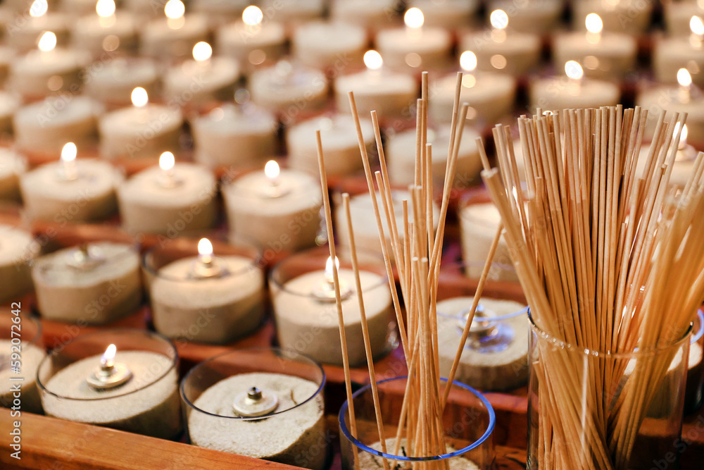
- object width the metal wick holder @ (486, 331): 35mm
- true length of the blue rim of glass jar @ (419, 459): 81mm
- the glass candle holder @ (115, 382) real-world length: 85mm
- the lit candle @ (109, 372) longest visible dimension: 28mm
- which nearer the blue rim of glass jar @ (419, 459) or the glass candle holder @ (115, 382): the blue rim of glass jar
